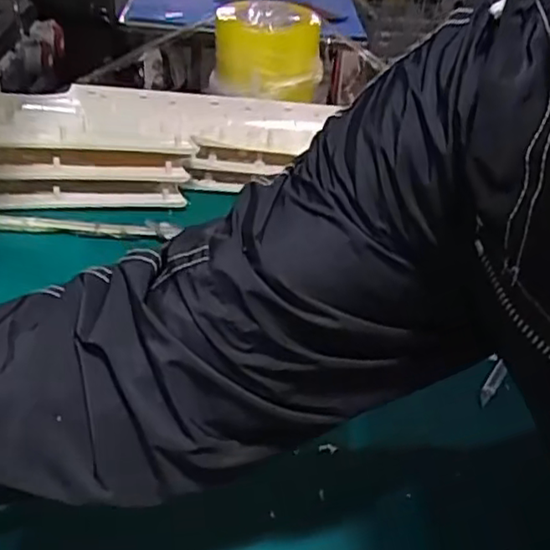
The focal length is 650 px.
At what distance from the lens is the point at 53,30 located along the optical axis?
153.1 cm

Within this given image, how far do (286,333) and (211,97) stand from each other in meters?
0.573

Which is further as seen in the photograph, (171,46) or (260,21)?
(171,46)

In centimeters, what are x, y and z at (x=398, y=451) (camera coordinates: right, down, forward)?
(10.4, 15.0, 54.2)

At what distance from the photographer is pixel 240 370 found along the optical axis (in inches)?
12.17

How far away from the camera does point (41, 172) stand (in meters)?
0.772

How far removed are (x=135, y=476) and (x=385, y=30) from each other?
6.809 ft

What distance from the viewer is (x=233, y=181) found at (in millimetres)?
839

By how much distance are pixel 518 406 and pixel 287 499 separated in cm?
21.3

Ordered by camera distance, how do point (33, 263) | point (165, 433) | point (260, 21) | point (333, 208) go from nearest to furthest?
point (333, 208) < point (165, 433) < point (33, 263) < point (260, 21)

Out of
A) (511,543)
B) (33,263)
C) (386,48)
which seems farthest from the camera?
(386,48)

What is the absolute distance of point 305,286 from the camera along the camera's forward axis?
284 millimetres

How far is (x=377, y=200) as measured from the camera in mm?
268

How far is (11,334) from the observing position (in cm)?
34.7

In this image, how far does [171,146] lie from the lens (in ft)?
2.502

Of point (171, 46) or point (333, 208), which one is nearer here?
point (333, 208)

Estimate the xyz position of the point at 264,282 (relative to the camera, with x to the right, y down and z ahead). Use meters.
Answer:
(-0.005, 0.003, 0.285)

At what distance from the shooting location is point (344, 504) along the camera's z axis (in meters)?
0.501

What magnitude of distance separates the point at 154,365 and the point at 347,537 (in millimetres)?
248

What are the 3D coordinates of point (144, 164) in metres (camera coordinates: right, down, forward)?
(-0.154, -0.130, 0.770)

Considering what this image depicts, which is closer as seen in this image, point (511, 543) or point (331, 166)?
point (331, 166)

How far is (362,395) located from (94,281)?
0.158m

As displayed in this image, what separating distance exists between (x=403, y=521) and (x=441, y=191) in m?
0.331
